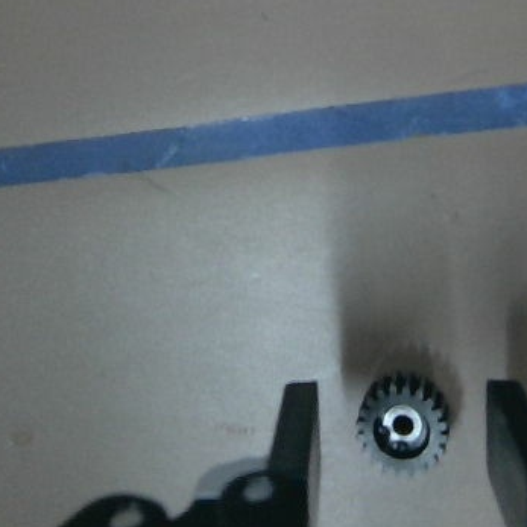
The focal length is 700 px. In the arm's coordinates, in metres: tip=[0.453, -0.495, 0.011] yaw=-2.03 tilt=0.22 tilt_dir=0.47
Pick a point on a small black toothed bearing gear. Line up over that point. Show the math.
Small black toothed bearing gear: pixel (401, 421)
Spot straight below the gripper: (404, 422)
Error right in the image ≈ -0.001 m
Error up in the image ≈ 0.000 m
Image right, in the arm's axes = (cos(yaw), sin(yaw)) = (cos(-2.03), sin(-2.03)) = (-0.443, -0.896)
Image up, in the arm's axes = (-sin(yaw), cos(yaw)) = (0.896, -0.443)
Move = error right · image right + error up · image up = -0.001 · (-0.443, -0.896) + 0.000 · (0.896, -0.443) = (0.000, 0.001) m
New position = tip + move = (0.453, -0.495) + (0.000, 0.001) = (0.453, -0.494) m
Distance to move = √(0.000² + 0.001²) = 0.001 m
Lined up before moving (within 0.02 m)? 0.001 < 0.02, so yes
